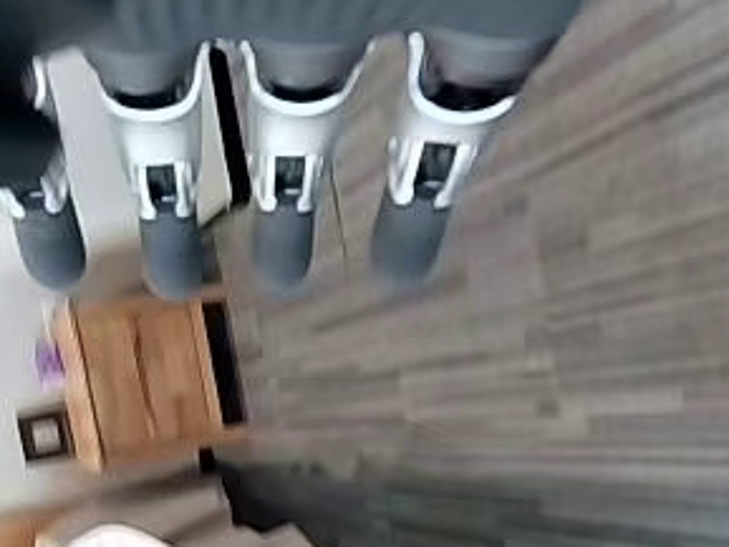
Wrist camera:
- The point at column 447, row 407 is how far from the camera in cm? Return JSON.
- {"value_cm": 126.7}
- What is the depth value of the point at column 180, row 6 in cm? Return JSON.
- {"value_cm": 9.7}
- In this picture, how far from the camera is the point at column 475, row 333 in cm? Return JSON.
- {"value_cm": 120.4}
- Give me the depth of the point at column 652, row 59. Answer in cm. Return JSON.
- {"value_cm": 95.0}
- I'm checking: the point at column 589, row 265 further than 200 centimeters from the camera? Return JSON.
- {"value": false}
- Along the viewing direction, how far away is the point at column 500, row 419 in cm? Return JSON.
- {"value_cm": 117.2}
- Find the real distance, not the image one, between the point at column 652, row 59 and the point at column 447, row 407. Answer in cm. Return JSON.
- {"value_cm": 54.0}
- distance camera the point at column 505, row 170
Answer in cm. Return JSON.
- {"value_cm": 113.2}
